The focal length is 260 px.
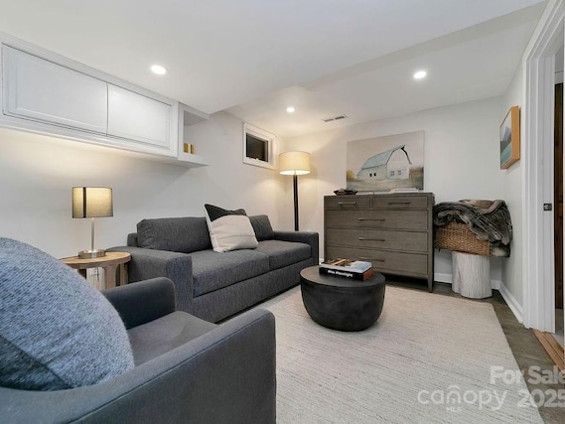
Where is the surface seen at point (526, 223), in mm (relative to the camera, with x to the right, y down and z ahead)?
(1821, 89, 1984)

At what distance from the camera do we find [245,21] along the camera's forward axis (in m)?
1.54

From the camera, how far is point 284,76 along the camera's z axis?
219cm

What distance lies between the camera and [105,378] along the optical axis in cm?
53

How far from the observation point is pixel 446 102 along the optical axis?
3191mm

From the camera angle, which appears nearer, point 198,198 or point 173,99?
point 173,99

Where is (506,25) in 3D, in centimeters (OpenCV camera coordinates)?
(157, -131, 186)

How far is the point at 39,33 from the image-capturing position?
4.99 ft

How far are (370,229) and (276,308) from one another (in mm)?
1612

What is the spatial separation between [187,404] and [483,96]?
3931 mm

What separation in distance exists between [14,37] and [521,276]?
157 inches

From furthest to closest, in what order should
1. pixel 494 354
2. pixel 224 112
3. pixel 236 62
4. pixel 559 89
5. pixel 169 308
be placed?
1. pixel 224 112
2. pixel 559 89
3. pixel 236 62
4. pixel 494 354
5. pixel 169 308

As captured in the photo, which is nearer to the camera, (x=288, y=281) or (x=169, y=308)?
(x=169, y=308)

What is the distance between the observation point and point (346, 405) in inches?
48.0

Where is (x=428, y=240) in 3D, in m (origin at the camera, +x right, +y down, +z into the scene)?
(1.61, 0.32, 2.90)

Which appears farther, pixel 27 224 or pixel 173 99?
pixel 173 99

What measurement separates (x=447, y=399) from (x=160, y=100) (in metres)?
2.96

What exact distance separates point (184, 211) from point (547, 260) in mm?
3256

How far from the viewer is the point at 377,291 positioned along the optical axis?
1865 mm

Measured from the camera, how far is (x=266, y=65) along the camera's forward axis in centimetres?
200

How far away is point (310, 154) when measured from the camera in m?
4.32

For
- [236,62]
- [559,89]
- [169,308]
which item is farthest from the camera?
[559,89]

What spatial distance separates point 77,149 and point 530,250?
11.8 feet
